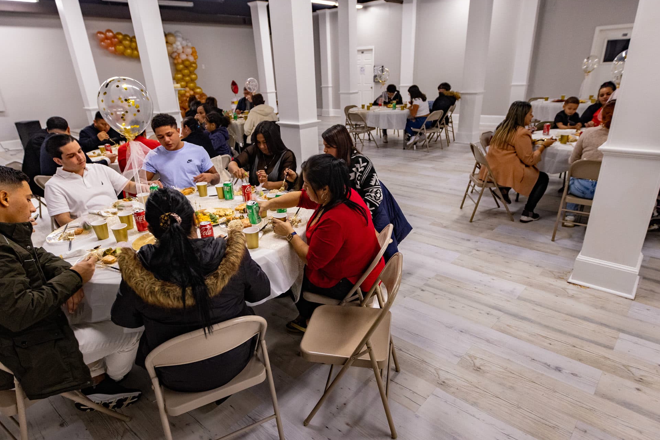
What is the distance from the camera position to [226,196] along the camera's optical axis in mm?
2495

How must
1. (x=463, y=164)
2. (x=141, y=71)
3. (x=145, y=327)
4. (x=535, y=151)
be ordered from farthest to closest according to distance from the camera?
(x=141, y=71) → (x=463, y=164) → (x=535, y=151) → (x=145, y=327)

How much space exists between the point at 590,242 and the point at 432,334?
1.47 metres

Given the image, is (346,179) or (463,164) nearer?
(346,179)

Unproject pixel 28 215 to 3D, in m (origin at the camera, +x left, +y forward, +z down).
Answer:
(1.25, 1.58, -0.01)

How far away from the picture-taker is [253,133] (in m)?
3.33

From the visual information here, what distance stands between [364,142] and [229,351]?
8.03 metres

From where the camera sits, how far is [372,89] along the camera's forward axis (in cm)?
1290

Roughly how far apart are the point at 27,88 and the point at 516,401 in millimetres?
12171

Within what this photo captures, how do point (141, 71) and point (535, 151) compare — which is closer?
point (535, 151)

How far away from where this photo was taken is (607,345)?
2260 millimetres

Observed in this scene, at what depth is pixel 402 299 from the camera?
9.17ft

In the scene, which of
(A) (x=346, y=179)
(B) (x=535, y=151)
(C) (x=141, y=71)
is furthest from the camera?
(C) (x=141, y=71)

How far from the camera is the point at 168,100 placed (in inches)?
229

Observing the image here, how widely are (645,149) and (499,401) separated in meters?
1.89

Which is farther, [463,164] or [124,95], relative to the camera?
[463,164]

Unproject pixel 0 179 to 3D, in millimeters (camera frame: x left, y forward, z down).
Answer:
(1297, 1509, -157)

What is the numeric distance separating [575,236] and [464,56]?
6.44 m

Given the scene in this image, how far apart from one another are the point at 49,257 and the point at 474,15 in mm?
8173

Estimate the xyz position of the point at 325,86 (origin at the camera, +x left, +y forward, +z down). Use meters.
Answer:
(0.17, 13.29, -4.53)

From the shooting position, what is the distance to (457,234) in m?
3.83

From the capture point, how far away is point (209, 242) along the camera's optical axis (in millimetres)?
1393

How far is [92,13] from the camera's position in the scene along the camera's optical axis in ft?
32.7
